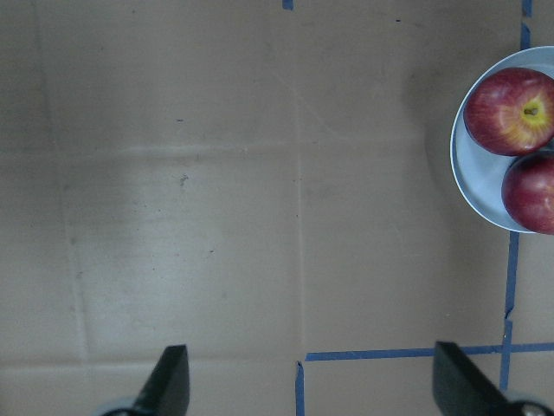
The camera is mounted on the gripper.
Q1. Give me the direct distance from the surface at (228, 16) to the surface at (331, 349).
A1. 0.370 meters

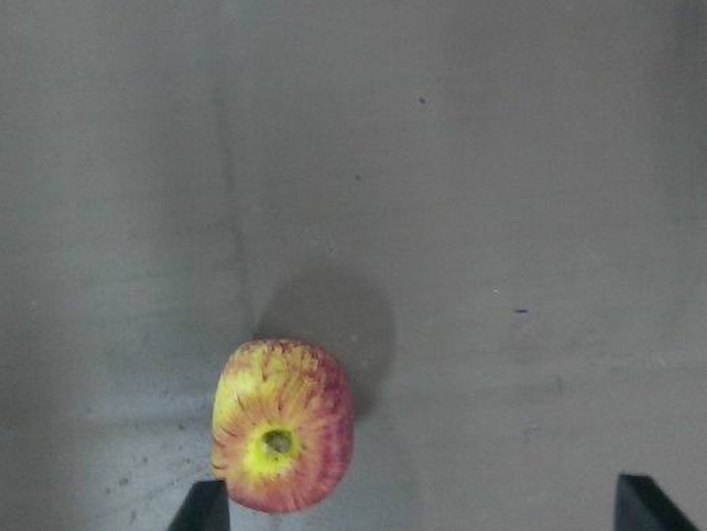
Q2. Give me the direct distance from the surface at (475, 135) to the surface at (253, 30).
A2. 0.118 meters

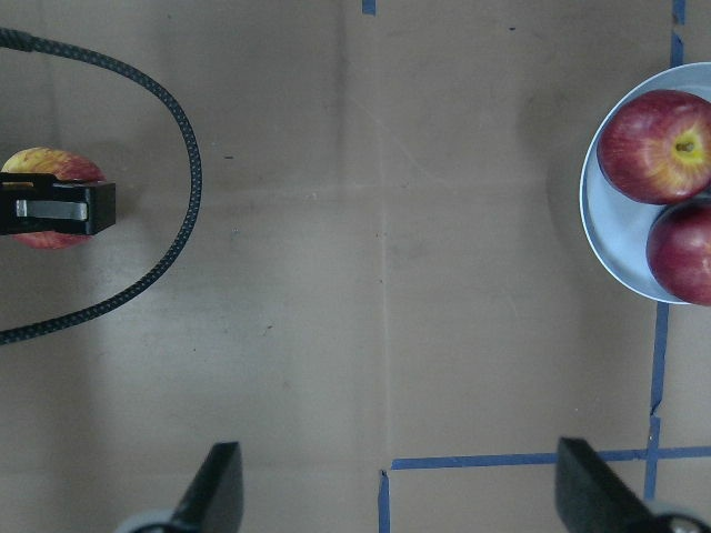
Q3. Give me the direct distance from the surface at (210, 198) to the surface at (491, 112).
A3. 0.232 meters

